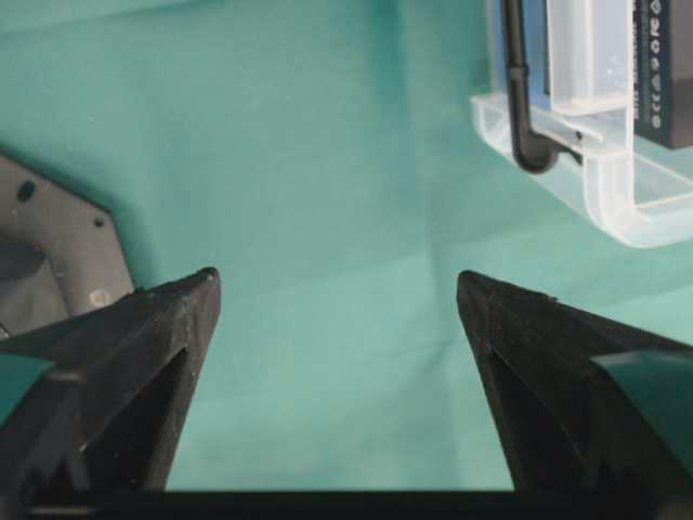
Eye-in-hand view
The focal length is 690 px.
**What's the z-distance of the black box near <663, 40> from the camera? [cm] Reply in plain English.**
30.0 centimeters.

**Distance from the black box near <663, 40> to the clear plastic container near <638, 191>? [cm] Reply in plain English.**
It's about 6.7 centimeters.

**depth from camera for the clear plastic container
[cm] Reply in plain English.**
30.3 centimeters.

